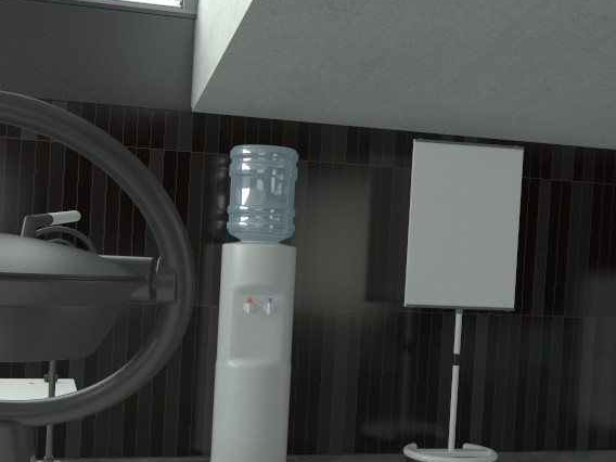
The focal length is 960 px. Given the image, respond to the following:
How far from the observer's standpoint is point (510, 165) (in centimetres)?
561

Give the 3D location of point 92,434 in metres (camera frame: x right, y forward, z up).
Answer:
(-1.21, 5.37, -1.14)

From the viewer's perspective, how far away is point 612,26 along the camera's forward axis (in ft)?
14.2

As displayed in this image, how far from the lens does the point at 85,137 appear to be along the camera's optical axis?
332mm

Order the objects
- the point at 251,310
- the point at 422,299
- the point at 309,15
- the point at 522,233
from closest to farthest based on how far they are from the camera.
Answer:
the point at 309,15
the point at 251,310
the point at 422,299
the point at 522,233

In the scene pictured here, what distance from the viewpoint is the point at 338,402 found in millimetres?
5752

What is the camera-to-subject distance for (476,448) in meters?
5.69

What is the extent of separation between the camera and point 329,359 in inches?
226

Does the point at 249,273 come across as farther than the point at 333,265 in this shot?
No

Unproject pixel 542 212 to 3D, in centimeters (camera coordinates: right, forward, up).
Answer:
(150, 613, 12)

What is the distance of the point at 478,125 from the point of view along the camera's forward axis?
5.78m

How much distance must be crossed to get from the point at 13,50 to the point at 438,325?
2.93 metres

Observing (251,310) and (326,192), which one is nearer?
(251,310)

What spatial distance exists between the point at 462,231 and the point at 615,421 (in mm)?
1847

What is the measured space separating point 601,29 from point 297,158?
5.79ft

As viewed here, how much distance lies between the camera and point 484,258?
5.56m

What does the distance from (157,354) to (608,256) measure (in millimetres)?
6223

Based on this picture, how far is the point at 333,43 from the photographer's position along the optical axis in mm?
4541

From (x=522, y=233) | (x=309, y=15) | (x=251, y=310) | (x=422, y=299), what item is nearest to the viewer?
(x=309, y=15)

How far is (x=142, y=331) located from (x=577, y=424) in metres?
2.89

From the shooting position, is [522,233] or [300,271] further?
[522,233]

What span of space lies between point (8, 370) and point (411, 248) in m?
2.33

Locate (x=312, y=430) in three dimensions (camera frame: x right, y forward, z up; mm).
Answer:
(29, 5708, -1194)
